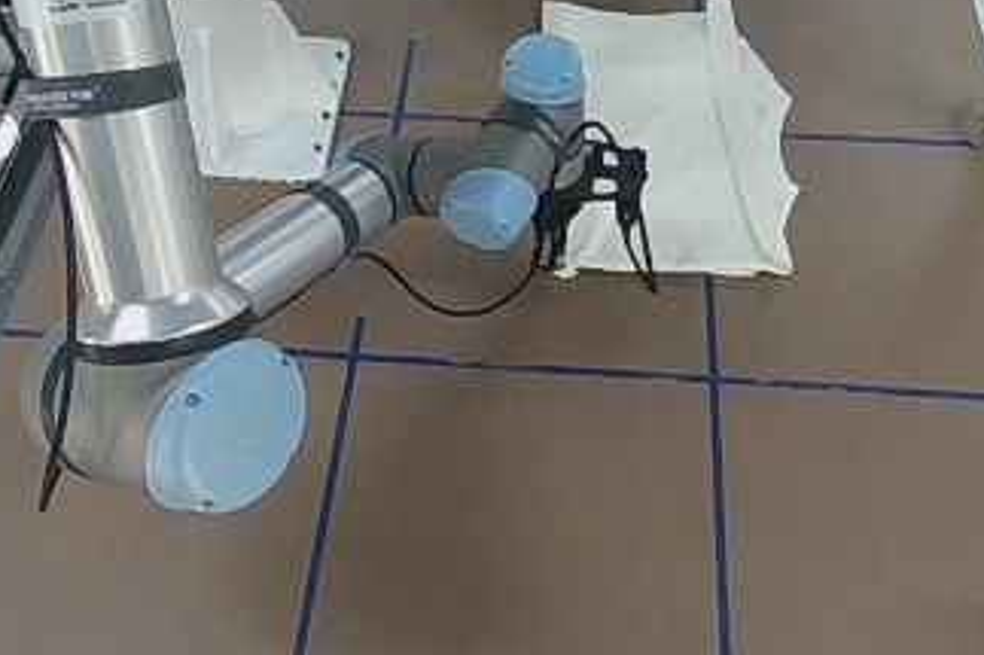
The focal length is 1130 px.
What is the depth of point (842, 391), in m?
1.224
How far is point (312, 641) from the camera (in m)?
1.059
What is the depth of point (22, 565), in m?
1.102
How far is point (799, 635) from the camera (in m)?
1.062
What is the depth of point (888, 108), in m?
1.492
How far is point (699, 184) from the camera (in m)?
1.395
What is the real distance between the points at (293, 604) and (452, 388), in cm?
29.2
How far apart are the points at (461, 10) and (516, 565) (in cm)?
87.9
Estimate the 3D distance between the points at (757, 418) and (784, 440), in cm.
3.8
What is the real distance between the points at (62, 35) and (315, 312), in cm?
66.3
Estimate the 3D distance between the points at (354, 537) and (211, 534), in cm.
14.3
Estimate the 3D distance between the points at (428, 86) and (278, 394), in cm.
88.0
